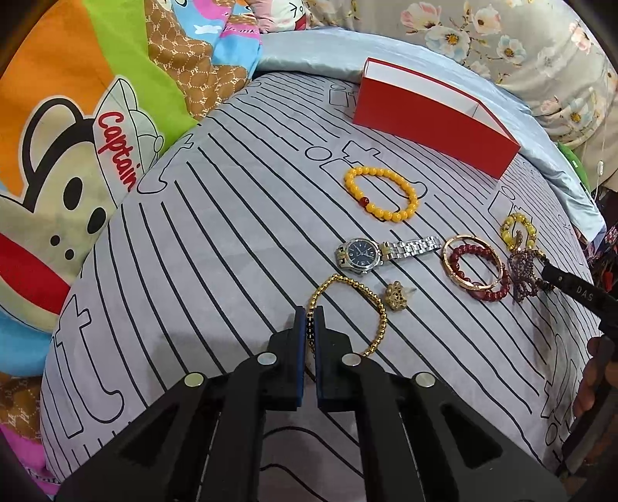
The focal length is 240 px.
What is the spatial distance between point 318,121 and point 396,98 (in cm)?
9.8

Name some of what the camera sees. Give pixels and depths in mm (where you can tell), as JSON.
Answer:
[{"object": "gold bead bracelet", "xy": [379, 304]}, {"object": "cartoon-print quilt", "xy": [77, 155]}, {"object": "gold brooch", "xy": [397, 295], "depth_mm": 142}, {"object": "gold bangle", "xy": [477, 268]}, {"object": "grey striped bedspread", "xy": [232, 232], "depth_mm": 159}, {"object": "open red box", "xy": [433, 116], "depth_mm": 220}]

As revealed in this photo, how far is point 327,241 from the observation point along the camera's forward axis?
164 mm

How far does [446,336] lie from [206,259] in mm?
167

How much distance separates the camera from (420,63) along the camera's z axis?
1.822ft

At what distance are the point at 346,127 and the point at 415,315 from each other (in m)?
0.22

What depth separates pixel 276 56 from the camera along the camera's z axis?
0.34 metres

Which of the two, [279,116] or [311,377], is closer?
[311,377]

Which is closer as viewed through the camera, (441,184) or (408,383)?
(408,383)

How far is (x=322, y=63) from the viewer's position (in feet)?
1.11

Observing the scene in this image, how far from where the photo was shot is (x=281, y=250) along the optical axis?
0.512 feet

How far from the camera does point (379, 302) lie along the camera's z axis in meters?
0.14

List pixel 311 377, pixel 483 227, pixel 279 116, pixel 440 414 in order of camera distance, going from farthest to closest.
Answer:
pixel 279 116
pixel 483 227
pixel 311 377
pixel 440 414

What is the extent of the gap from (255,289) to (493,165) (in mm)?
330

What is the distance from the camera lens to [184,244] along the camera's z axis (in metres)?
0.15

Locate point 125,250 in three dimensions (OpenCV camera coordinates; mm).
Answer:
(-138, 0, 140)

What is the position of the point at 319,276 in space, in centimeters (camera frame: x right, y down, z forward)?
(0.7, 1.6, 14.9)

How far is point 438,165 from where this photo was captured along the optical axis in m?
0.23
